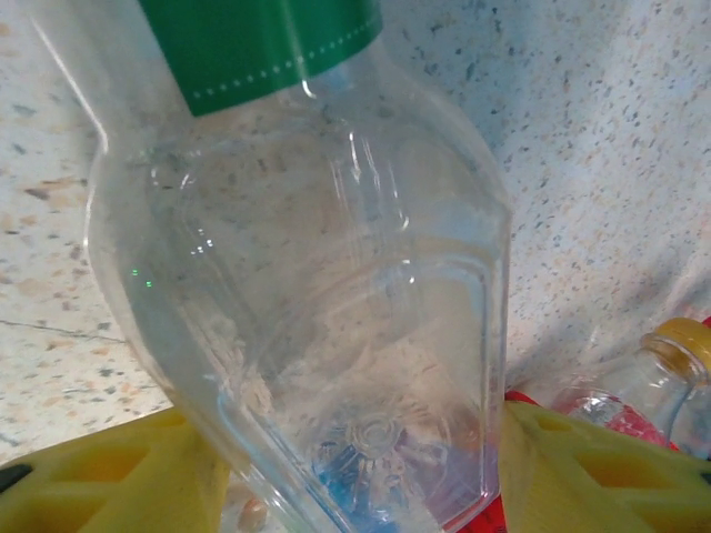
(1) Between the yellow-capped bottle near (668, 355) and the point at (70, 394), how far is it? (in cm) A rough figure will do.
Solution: approx. 24cm
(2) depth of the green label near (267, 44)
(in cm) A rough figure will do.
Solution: approx. 8cm
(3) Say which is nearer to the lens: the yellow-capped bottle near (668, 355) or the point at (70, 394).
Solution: the point at (70, 394)
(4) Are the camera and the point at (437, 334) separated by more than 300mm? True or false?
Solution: false
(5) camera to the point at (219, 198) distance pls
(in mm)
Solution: approx. 95mm
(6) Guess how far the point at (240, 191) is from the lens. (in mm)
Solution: approx. 96mm
